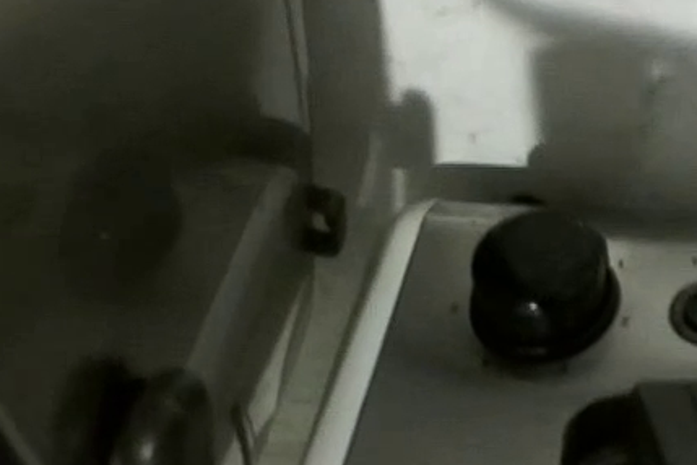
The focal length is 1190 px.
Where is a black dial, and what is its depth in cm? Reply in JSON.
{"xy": [546, 295], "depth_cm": 22.7}
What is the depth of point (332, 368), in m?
0.249
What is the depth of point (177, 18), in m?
0.160
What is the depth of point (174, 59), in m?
0.161
